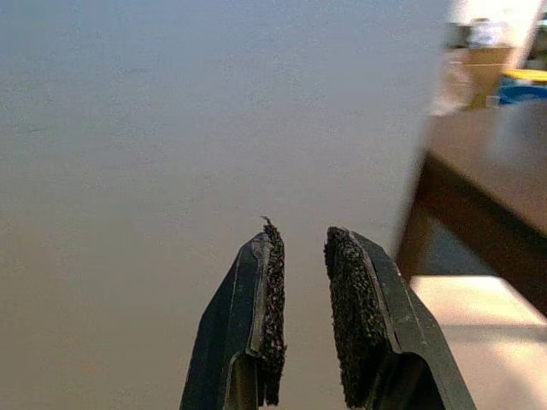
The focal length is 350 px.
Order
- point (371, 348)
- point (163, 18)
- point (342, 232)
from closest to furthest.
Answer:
1. point (371, 348)
2. point (342, 232)
3. point (163, 18)

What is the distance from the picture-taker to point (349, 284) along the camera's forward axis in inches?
3.27

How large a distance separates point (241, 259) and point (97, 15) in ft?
0.684

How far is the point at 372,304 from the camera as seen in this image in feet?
0.246

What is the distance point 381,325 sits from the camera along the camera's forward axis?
0.236 ft

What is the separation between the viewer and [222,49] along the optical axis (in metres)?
0.226

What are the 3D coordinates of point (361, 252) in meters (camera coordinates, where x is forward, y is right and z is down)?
(0.087, 0.022, 0.012)

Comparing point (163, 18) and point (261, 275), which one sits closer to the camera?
point (261, 275)

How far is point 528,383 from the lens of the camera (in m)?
0.805

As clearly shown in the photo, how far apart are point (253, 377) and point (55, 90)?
0.257 m

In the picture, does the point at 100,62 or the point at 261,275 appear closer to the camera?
the point at 261,275

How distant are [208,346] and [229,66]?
8.08 inches

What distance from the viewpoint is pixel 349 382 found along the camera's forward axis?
2.94 inches

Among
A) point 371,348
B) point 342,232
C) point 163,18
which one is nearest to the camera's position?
point 371,348

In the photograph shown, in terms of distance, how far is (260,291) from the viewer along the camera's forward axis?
0.253 ft

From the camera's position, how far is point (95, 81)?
0.239 meters

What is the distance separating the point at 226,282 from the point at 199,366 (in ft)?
0.066

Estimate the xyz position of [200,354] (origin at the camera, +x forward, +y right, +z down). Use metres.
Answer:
(0.069, -0.015, 0.031)

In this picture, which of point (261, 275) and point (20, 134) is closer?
point (261, 275)

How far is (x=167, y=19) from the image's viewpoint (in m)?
0.215

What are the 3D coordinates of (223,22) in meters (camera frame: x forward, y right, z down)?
(0.217, -0.033, -0.114)
